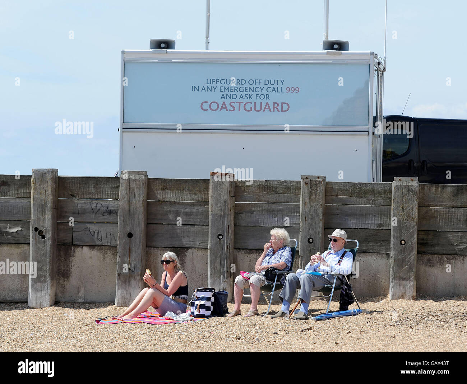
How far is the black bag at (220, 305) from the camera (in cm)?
1336.7
